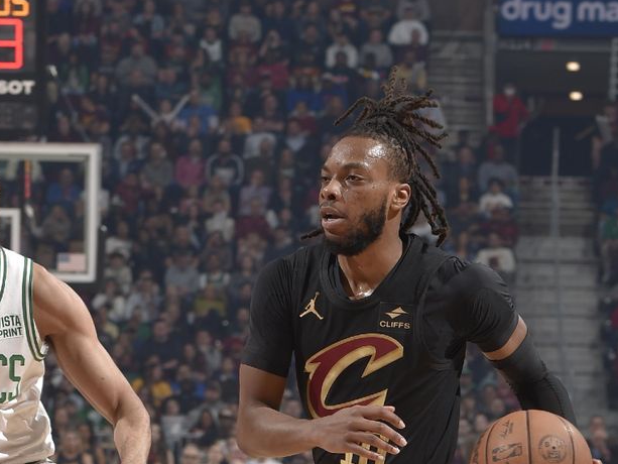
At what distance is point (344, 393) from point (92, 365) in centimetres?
86

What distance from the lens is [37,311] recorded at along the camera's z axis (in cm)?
473

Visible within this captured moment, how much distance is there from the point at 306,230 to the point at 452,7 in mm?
4849

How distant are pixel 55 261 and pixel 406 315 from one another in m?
7.48

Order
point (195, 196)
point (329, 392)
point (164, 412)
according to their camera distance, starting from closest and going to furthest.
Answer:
point (329, 392) → point (164, 412) → point (195, 196)

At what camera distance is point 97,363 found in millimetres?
4808

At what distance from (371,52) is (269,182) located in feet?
8.26

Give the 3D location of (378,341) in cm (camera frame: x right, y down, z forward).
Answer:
(21, 34, 451)

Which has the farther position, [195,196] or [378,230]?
[195,196]

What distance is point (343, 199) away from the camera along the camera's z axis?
4.50 metres

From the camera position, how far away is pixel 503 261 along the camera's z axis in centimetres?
1622

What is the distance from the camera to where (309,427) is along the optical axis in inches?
167

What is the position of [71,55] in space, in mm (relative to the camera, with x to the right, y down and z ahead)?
(-2894, -2140, 17888)

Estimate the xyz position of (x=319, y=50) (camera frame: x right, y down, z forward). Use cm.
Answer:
(12, -223, 1811)

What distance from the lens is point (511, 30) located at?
1938cm

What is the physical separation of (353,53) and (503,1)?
2560 millimetres

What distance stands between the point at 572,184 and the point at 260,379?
46.3 ft

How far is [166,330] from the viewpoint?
15.0 metres

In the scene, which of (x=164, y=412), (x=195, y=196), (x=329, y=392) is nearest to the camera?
(x=329, y=392)

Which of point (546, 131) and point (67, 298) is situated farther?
point (546, 131)

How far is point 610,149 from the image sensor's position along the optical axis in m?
17.5

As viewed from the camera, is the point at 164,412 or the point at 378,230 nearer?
the point at 378,230

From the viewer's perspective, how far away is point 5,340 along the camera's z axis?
464 cm
